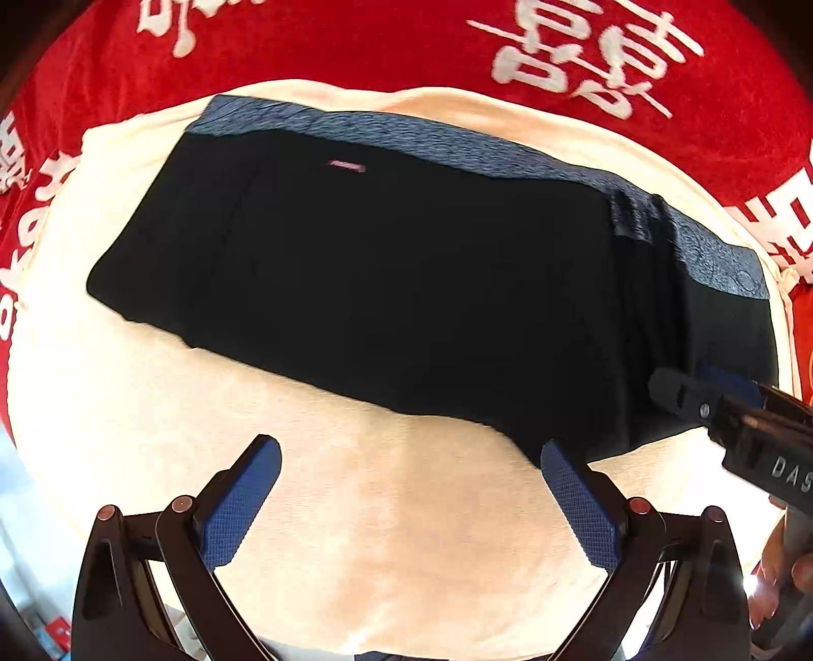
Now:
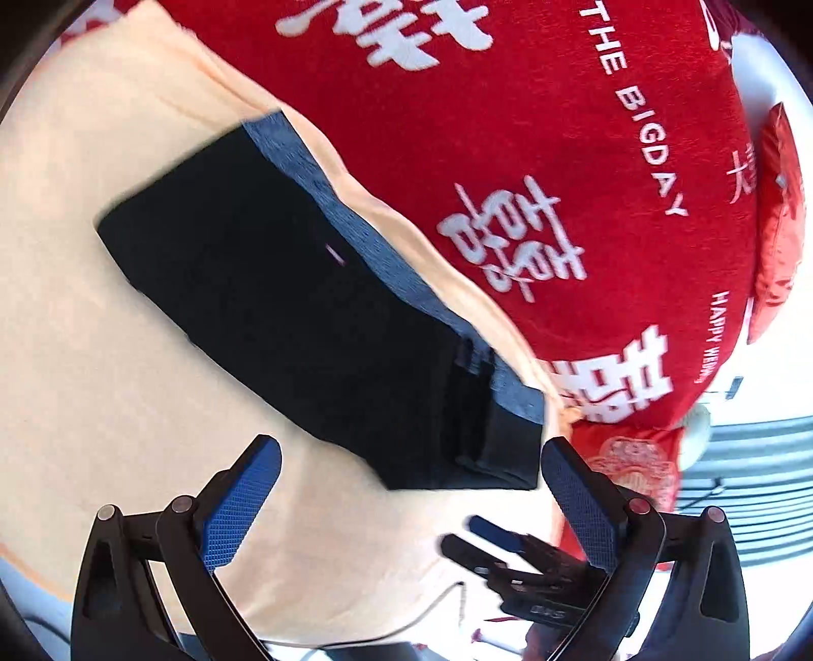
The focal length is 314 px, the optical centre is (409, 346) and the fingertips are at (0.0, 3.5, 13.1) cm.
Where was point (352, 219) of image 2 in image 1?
[351, 119]
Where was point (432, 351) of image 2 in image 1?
[572, 227]
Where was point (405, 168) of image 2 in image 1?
[395, 43]
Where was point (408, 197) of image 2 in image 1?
[429, 68]
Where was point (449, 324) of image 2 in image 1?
[579, 180]
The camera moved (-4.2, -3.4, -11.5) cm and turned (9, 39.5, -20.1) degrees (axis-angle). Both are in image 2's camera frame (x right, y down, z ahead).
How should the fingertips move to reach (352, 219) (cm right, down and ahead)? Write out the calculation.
Same point in image 1: (351, 119)
Lens distortion: too large to triangulate
Depth ≈ 28.2 cm
Right of the camera ≈ -5.5 cm
Down from the camera ≈ -12.3 cm
From the fingertips = (right, down, depth) - fingertips = (-5.5, -12.3, 28.2) - (0.0, 3.5, 13.1) = (-5.5, -15.8, 15.1) cm
Would the fingertips close on that exact spot? no
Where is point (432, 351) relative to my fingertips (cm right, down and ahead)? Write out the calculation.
Same point in image 1: (572, 227)
Lens distortion: too large to triangulate
Depth ≈ 33.8 cm
Right of the camera = (x - centre x) × depth / focal length = (432 - 409) × 33.8 / 314 = 2.5 cm
Down from the camera = (y - centre y) × depth / focal length = (351 - 346) × 33.8 / 314 = 0.5 cm
From the fingertips = (right, down, depth) - fingertips = (2.5, 0.5, 33.8) - (0.0, 3.5, 13.1) = (2.5, -3.0, 20.7) cm
Would the fingertips close on that exact spot? no
